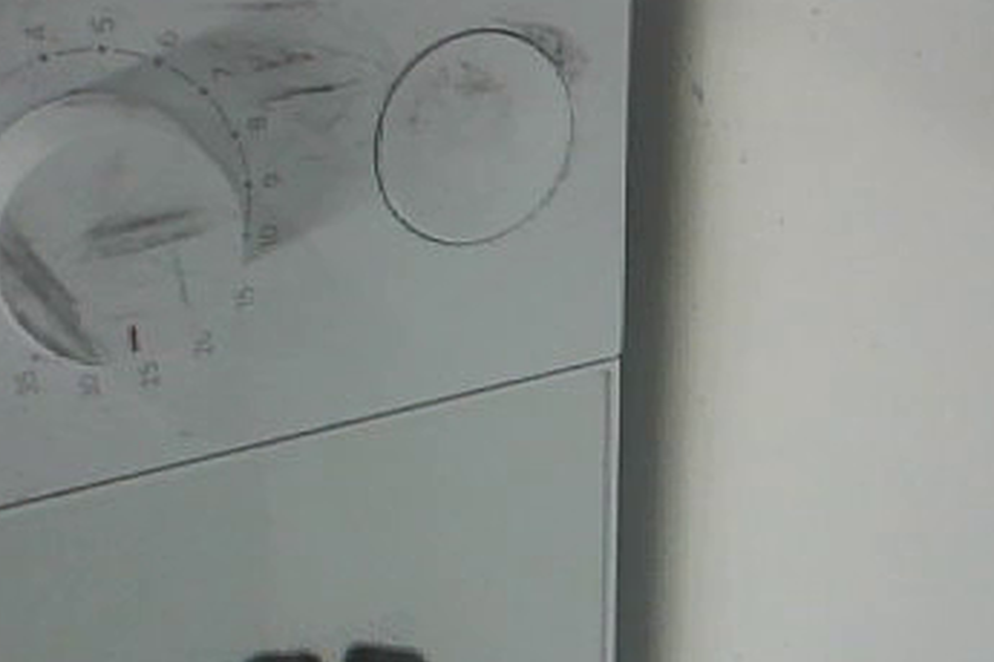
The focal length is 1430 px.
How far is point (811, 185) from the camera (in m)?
0.227
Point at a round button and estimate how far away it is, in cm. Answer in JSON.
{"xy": [479, 136], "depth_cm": 23.3}
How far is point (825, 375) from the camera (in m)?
0.233
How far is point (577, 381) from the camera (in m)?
0.261
